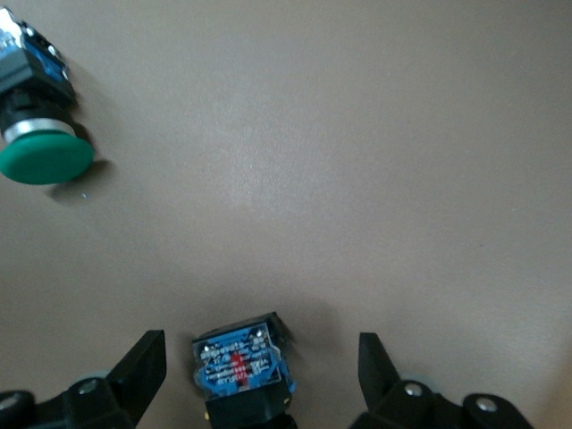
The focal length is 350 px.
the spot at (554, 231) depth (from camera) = 159 mm
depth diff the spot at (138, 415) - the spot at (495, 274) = -38 mm
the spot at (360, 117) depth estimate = 170 mm
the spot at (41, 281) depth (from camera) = 175 mm
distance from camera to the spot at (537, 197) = 161 mm
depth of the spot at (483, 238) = 161 mm
